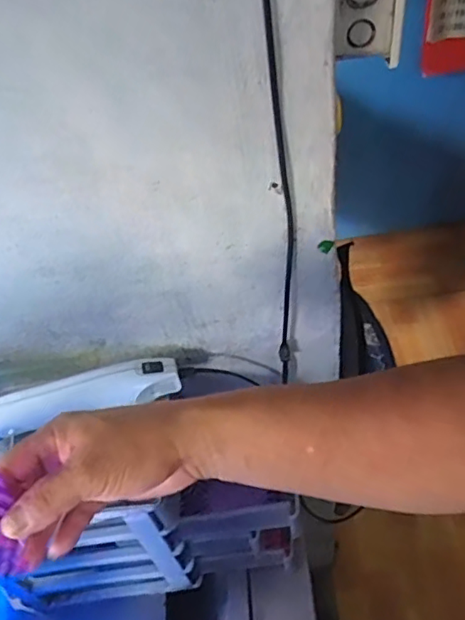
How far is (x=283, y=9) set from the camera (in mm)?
357

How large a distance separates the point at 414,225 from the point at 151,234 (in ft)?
5.030

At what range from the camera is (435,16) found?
3.949 feet

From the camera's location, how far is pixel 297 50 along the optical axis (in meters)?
0.381

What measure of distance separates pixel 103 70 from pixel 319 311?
0.320m

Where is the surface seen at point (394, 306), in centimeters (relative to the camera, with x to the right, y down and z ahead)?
(47.7, -0.9, 163.3)

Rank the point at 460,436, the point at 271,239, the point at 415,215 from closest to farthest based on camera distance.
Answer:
the point at 460,436, the point at 271,239, the point at 415,215

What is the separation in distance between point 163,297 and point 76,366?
0.137 meters

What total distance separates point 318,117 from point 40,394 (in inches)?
14.82

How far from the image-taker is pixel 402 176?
5.535ft

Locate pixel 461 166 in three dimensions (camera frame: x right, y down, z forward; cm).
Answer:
(68.0, -42.7, 162.5)

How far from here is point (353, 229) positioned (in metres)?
1.882

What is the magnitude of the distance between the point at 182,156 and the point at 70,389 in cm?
27.7

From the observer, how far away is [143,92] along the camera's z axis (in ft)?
1.284

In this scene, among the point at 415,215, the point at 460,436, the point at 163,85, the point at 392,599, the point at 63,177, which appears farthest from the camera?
the point at 415,215

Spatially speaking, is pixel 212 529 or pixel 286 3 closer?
pixel 286 3

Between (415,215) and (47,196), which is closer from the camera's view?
(47,196)

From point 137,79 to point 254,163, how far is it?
11.0 cm

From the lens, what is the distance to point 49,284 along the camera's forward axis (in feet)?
1.739

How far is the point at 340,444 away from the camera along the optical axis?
1.163 feet

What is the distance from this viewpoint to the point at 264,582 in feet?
2.388

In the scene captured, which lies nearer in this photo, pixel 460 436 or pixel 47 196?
pixel 460 436

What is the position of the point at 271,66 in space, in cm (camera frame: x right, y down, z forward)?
(2.6, -16.6, 37.9)
